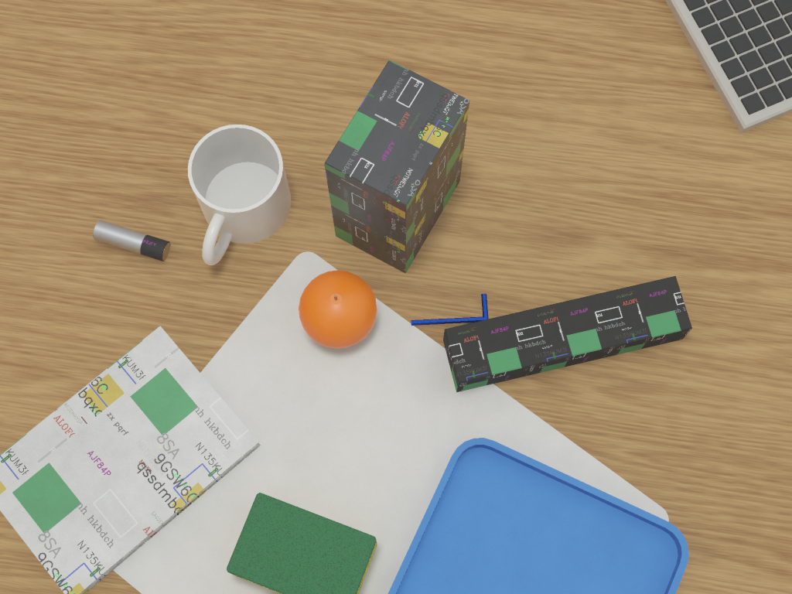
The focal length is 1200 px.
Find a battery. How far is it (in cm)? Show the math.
Pixel: (131, 240)
Opposite edges: (94, 228), (168, 252)
Size in the image = sqrt((168 - 94)^2 + (252 - 228)^2) = 78 px
Actual size ≈ 6.8 cm
Depth = focal length * actual size / size in the image = 1200 * 6.8 / 78 = 104.6 cm
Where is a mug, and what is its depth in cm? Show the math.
Pixel: (238, 182)
Opposite edges: (228, 126), (249, 243)
Size in the image = sqrt((249 - 228)^2 + (243 - 126)^2) = 119 px
Actual size ≈ 10.4 cm
Depth = focal length * actual size / size in the image = 1200 * 10.4 / 119 = 104.9 cm
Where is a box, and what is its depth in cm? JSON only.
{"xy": [397, 165], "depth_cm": 90.2}
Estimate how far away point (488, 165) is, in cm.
108.0
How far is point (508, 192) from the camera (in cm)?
107.2
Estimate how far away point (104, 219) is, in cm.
106.7
